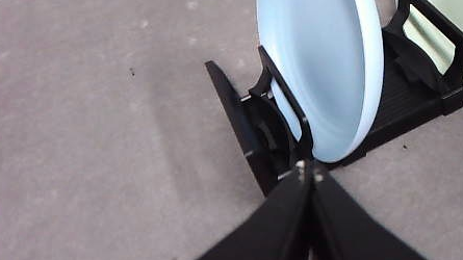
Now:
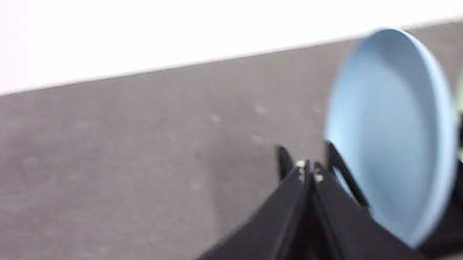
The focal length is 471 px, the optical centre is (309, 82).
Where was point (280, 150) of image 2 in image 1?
[210, 65]
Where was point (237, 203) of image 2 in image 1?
[181, 118]
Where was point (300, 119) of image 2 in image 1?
[235, 8]
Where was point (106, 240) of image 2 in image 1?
[54, 182]
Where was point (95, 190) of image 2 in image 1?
[32, 129]
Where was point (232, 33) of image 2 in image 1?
out of view
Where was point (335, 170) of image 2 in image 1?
[272, 73]
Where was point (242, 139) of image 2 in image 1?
[177, 44]
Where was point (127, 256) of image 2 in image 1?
[78, 195]
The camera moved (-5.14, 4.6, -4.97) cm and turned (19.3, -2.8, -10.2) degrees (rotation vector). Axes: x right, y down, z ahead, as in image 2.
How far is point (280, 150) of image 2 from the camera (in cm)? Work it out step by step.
In image 1: (210, 65)
Lens distortion: small
Without the rotation = (210, 65) rotated by (-19.3, 2.8, 10.2) degrees = (221, 210)
Disparity in y = 210 − 150 = 60 px
Pixels from centre = 210 − 82 = 128 px
Depth = (focal length × move down − pixels from centre × move ahead) / disparity = (471 × 4.6 − 128 × (-4.97)) / 60 = (2166.6 − (-636.16)) / 60 = 2802.76 / 60 = 46.7 cm
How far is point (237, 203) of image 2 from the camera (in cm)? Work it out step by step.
In image 1: (181, 118)
Lens distortion: small
Without the rotation = (181, 118) rotated by (-19.3, 2.8, 10.2) degrees = (177, 262)
Disparity in x = 177 − 237 = -60 px
Pixels from centre = 177 − 309 = -132 px
Depth = (focal length × move right − pixels from centre × move ahead) / disparity = (471 × (-5.14) − (-132) × (-4.97)) / (-60) = (-2420.94 − 656.04) / (-60) = -3076.98 / (-60) = 51.3 cm
